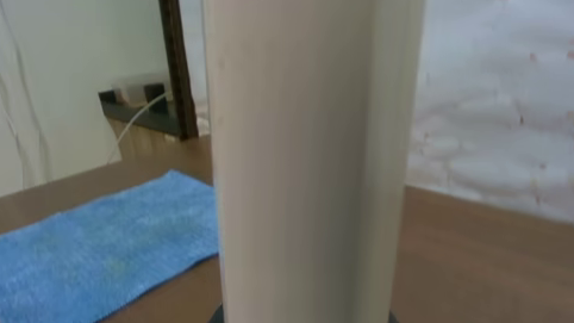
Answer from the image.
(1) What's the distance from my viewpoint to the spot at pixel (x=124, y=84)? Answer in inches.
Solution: 57.1 inches or so.
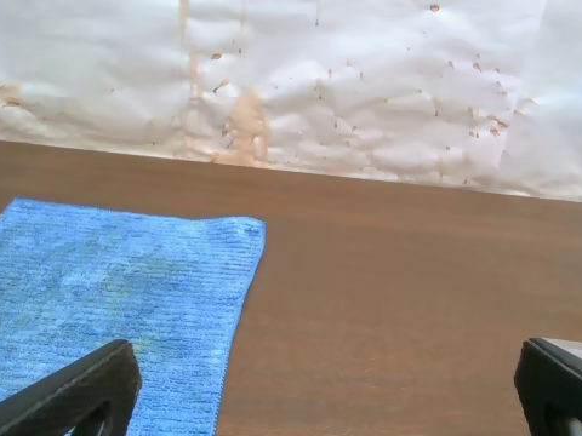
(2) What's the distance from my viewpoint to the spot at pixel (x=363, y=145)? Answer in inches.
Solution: 23.2 inches or so.
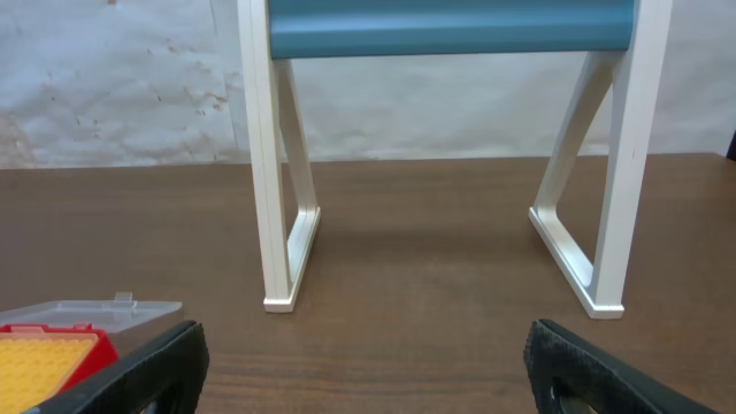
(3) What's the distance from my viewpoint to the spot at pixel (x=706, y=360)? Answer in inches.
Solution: 10.9 inches or so.
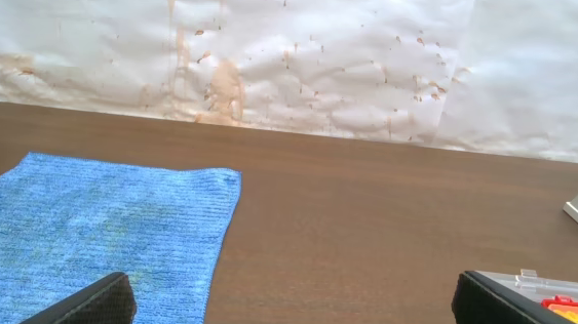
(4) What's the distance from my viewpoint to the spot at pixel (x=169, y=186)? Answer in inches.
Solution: 16.5 inches or so.
